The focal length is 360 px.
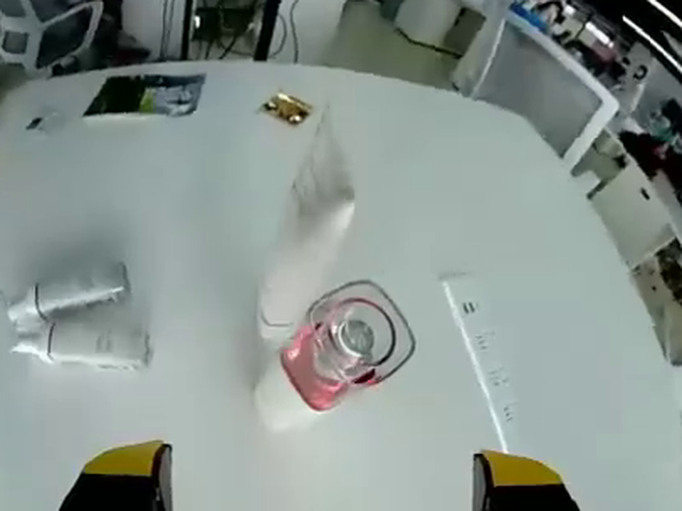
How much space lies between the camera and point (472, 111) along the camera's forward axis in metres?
0.70

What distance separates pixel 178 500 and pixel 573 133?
43.79 inches

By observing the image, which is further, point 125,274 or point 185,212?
point 185,212

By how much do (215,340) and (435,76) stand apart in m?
3.04

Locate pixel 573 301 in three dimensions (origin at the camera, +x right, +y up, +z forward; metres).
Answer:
(0.364, -0.063, 0.466)

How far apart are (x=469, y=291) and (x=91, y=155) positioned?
461 millimetres

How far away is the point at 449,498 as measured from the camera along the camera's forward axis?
0.25 meters

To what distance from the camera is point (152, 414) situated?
0.22 m

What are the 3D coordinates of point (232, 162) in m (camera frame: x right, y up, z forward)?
(-0.119, 0.106, 0.376)

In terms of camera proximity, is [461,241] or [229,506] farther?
[461,241]

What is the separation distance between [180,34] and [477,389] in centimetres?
186.1

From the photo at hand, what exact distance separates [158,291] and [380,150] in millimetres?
343

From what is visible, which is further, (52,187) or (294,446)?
(52,187)

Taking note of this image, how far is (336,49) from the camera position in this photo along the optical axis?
92.66 inches

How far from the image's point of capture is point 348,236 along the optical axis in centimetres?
37.1

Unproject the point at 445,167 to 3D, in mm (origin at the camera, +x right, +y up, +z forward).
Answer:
(160, 136, 516)

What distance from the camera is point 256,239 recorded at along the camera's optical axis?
0.33m

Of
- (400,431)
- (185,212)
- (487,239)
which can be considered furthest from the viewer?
(487,239)

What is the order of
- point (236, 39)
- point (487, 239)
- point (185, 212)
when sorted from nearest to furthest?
1. point (185, 212)
2. point (487, 239)
3. point (236, 39)

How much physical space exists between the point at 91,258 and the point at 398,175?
372 millimetres

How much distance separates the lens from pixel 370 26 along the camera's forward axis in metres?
2.97

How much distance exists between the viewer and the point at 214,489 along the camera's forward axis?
0.20 m

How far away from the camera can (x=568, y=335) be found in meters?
0.42
